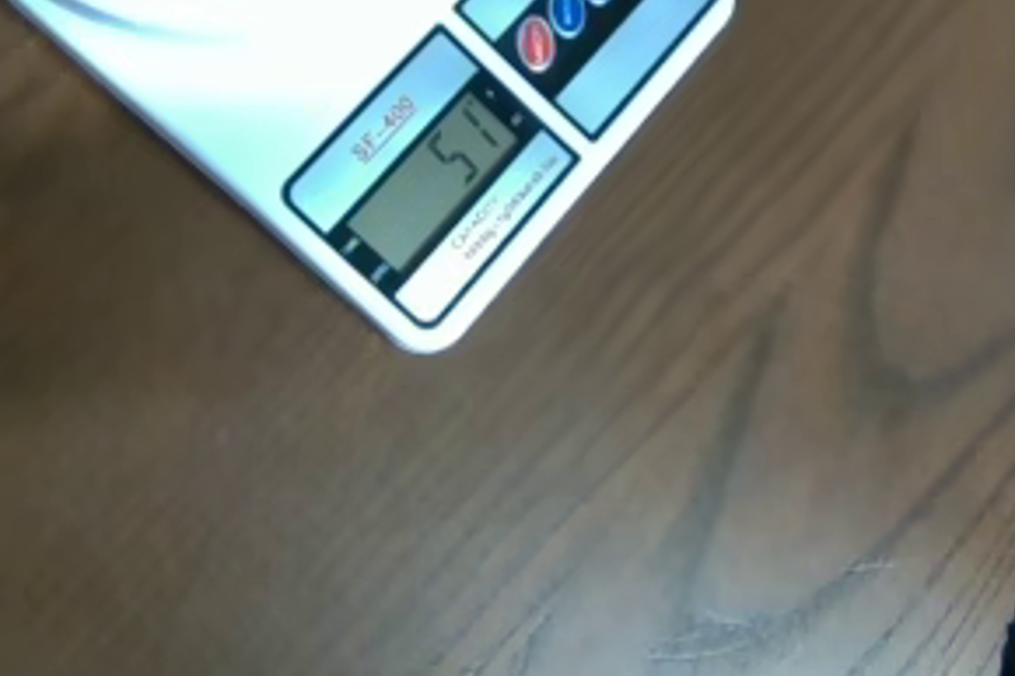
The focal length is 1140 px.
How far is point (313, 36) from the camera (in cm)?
30.8
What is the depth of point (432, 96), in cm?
31.4
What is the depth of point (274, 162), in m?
0.300
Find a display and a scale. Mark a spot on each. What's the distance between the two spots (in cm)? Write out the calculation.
Display: pixel (442, 183), depth ≈ 31.2 cm
Scale: pixel (257, 75), depth ≈ 30.4 cm
Difference in the image plane ≈ 5.7 cm
Depth difference = 31.2 - 30.4 = 0.8 cm
Straight-line distance = √(difference in the image plane² + depth difference²) = √(5.7² + 0.8²) = 5.8 cm
